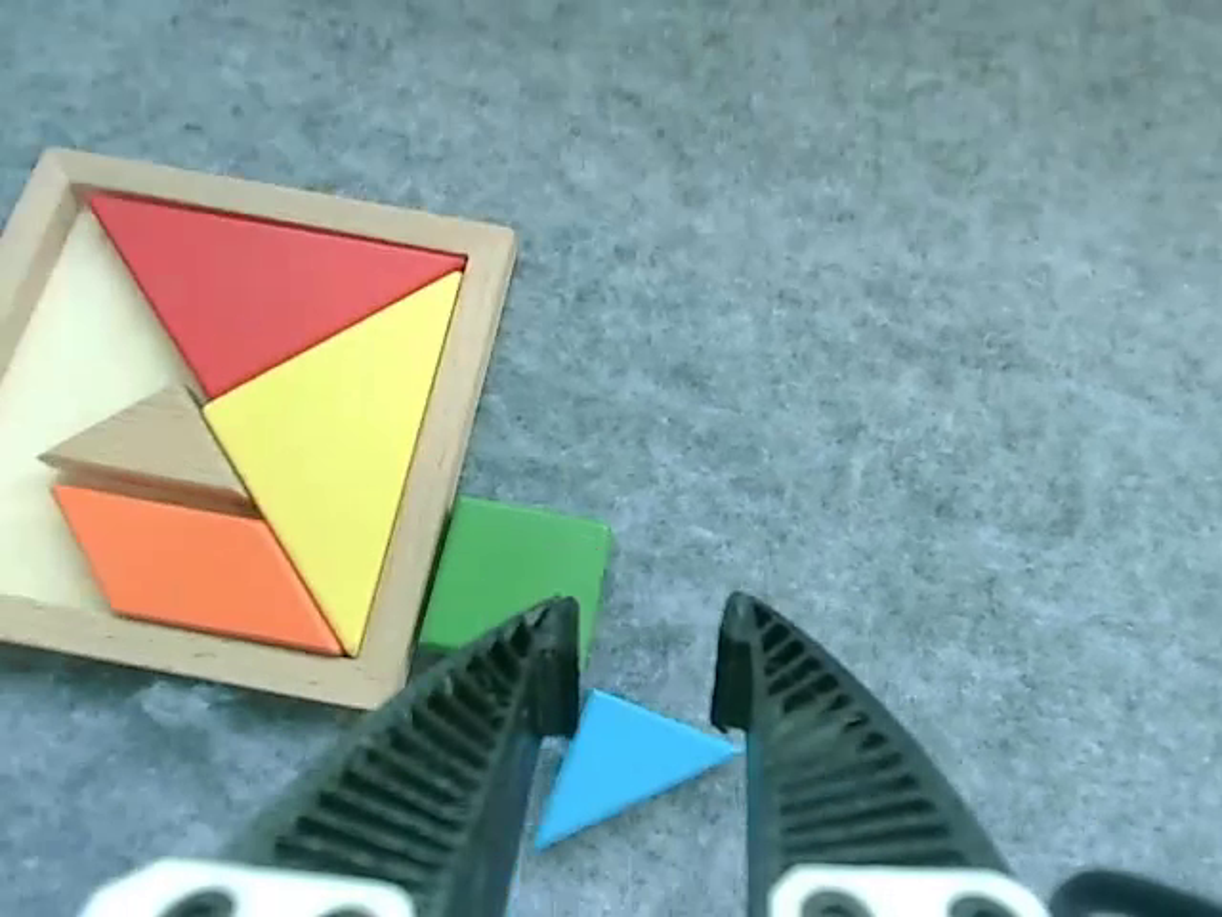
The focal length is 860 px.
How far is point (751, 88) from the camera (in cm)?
24.8
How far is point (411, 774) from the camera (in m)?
0.089
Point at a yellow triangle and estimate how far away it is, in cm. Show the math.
Location: (316, 434)
Endpoints: (204, 409), (406, 464)
Size in pixels = sqrt((406 - 204)^2 + (464 - 409)^2) = 209 px
True size ≈ 4.7 cm
Depth = focal length * true size / size in pixels = 860 * 4.7 / 209 = 19.3 cm
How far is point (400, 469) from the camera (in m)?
0.195
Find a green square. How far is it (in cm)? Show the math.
Location: (510, 558)
Endpoints: (438, 568), (597, 599)
Size in pixels = sqrt((597 - 438)^2 + (599 - 568)^2) = 162 px
True size ≈ 3.6 cm
Depth = focal length * true size / size in pixels = 860 * 3.6 / 162 = 19.1 cm
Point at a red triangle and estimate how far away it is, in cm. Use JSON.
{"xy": [243, 291], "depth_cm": 20.6}
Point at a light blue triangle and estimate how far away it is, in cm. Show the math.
Location: (631, 753)
Endpoints: (589, 695), (639, 800)
Size in pixels = sqrt((639 - 589)^2 + (800 - 695)^2) = 116 px
True size ≈ 2.3 cm
Depth = focal length * true size / size in pixels = 860 * 2.3 / 116 = 17.1 cm
